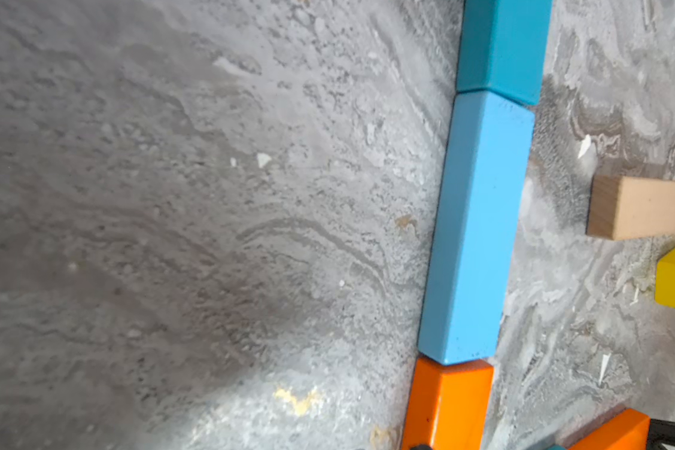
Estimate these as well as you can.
> The light blue bar seen at [492, 124] and the tan block: which one is nearer to the camera?
light blue bar
> Find the distance between the orange bar seen at [447, 390] and the camera. [cm]
13.9
> Measure the width of the light blue bar seen at [492, 124] from the image. [cm]
3.0
> Work out how far the orange bar seen at [447, 390] is from the tan block seen at [635, 206]. [cm]
14.0
